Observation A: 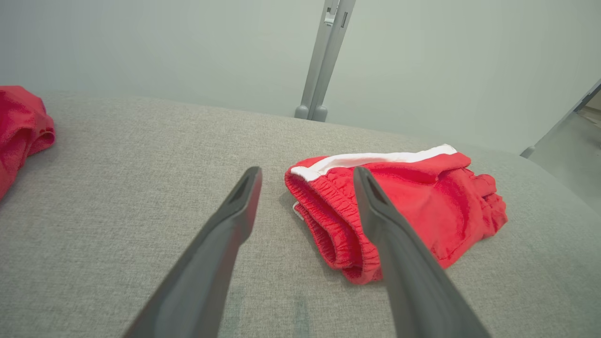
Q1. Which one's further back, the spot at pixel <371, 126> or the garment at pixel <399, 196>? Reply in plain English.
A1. Farther: the spot at pixel <371, 126>

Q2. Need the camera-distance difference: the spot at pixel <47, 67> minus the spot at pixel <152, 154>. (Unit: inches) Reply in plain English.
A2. 11.8 inches, approximately.

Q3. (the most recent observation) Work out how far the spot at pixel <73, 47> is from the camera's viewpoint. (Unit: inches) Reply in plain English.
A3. Roughly 20.8 inches from the viewpoint.

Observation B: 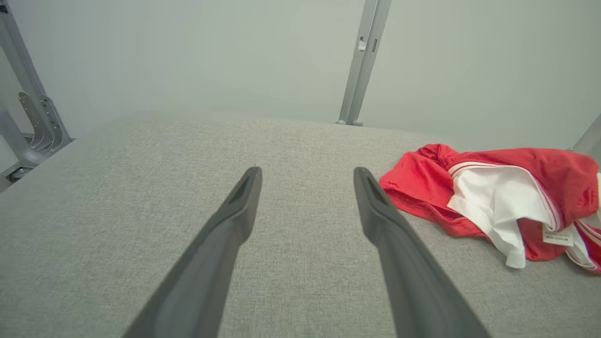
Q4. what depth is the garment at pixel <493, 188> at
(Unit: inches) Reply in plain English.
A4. Maybe 10.5 inches.

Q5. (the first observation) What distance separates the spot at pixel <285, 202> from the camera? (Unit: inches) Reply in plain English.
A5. About 9.3 inches from the camera.

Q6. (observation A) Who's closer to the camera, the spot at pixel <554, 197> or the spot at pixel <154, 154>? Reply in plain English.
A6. The spot at pixel <154, 154> sits closer.

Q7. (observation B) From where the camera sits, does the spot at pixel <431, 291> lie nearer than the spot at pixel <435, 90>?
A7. Yes.

